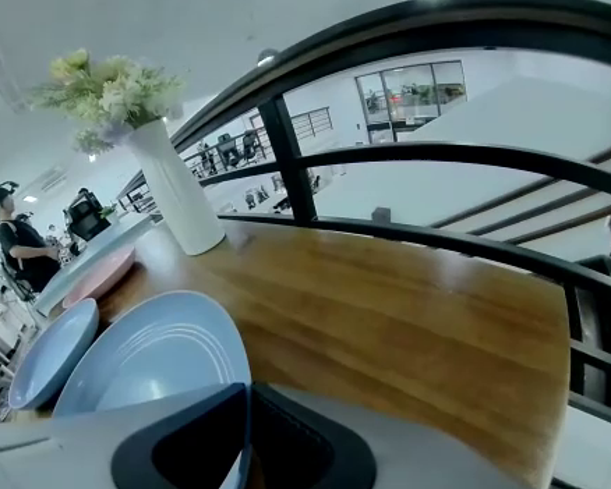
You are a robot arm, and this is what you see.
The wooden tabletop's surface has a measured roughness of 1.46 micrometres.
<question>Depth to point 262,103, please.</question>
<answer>0.46 metres</answer>
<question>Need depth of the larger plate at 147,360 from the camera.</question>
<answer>0.15 metres</answer>
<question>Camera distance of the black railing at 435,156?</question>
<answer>0.33 metres</answer>
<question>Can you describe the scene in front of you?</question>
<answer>I see a wooden tabletop with blue plates, a pink plate and a white vase of flowers, and my gripper is at the bottom of the view. A dark metal railing curves behind the table. Beyond it is a bright indoor space with office chairs, a glazed opening and a person off to the left.</answer>
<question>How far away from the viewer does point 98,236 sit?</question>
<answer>1.29 metres</answer>
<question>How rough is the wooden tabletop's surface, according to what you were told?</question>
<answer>The tabletop's surface roughness is 1.46 micrometres.</answer>
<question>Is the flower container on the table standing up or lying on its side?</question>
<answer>It is standing upright on the table.</answer>
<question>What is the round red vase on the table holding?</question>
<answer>The vase is actually tall and white, and it holds a bunch of pale flowers with greenery.</answer>
